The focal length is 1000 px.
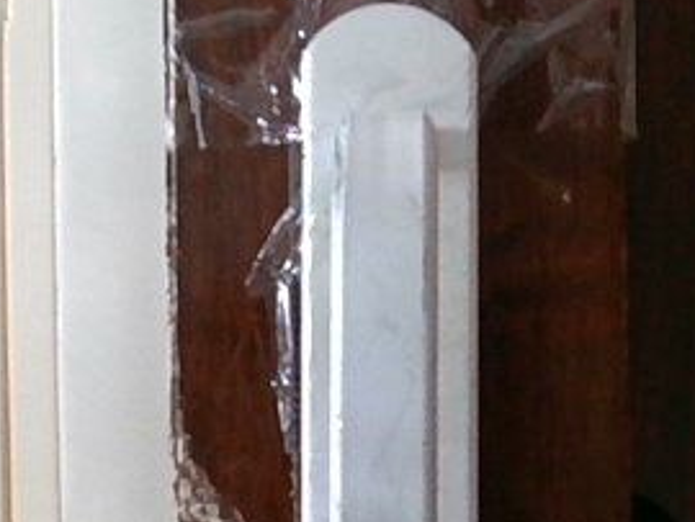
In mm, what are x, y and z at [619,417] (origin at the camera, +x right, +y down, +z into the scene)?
(48, 28, 170)

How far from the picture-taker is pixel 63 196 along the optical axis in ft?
0.793

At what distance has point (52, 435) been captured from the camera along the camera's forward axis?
0.241 metres

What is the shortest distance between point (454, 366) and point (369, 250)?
0.96 inches

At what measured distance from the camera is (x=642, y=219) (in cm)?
22.0

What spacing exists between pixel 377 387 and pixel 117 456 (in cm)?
12.3

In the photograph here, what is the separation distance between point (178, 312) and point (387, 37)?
0.060m

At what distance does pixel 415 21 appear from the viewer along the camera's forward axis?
0.154 m

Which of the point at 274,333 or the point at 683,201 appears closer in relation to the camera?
the point at 274,333

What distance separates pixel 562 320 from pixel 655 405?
63 millimetres

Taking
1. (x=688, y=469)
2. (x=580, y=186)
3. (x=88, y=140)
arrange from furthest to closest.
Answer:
(x=88, y=140) → (x=688, y=469) → (x=580, y=186)

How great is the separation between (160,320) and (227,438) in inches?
2.70

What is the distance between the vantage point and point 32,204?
0.795 feet

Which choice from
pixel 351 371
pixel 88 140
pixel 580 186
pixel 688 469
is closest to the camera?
pixel 351 371

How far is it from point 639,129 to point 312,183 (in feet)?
0.323

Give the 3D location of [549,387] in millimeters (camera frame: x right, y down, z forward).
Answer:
(35, 22, 170)

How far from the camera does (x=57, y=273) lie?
0.242 meters

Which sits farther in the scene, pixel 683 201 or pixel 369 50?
pixel 683 201

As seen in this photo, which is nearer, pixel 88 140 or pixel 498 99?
pixel 498 99

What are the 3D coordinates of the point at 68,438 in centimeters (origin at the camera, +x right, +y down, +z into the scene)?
(-6.5, 4.2, 24.0)

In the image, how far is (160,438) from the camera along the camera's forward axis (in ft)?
0.781

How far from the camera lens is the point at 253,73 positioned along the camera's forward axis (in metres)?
0.173

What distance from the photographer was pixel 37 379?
242 millimetres
